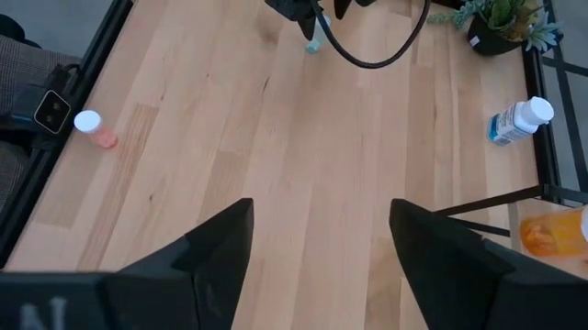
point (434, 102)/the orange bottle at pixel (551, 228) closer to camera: orange bottle at pixel (551, 228)
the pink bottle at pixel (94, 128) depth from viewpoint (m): 0.335
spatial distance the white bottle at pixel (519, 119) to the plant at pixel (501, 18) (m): 0.183
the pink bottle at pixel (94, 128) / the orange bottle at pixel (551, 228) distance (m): 0.481
